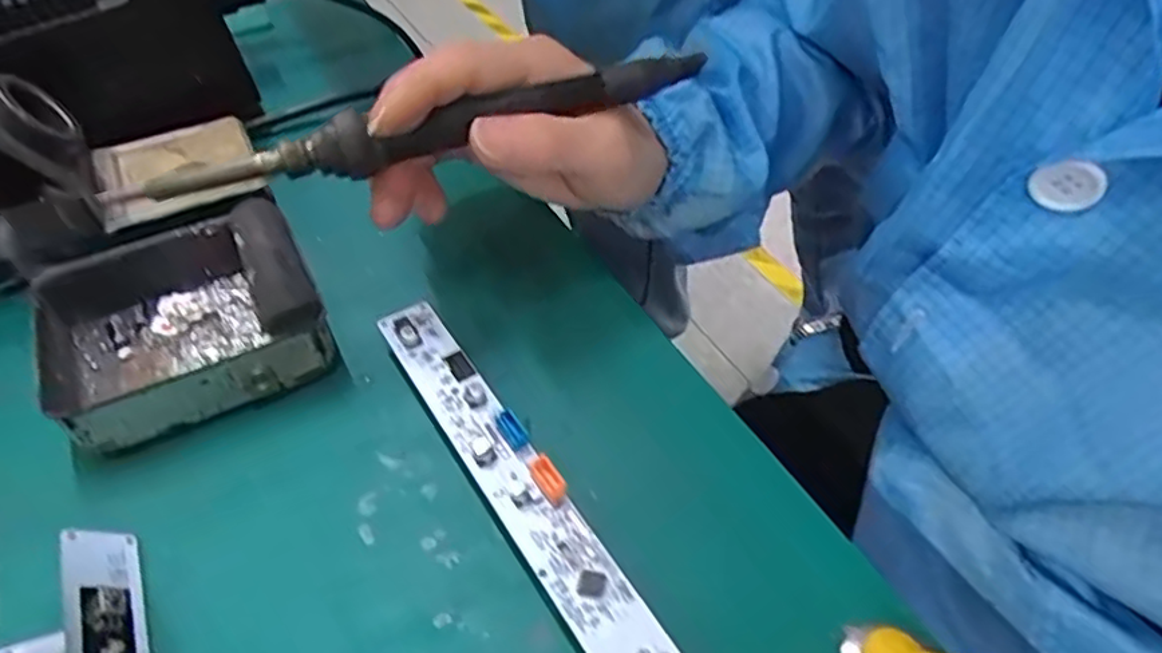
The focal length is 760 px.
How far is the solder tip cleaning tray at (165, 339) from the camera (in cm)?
28.3
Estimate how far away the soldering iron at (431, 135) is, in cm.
26.5
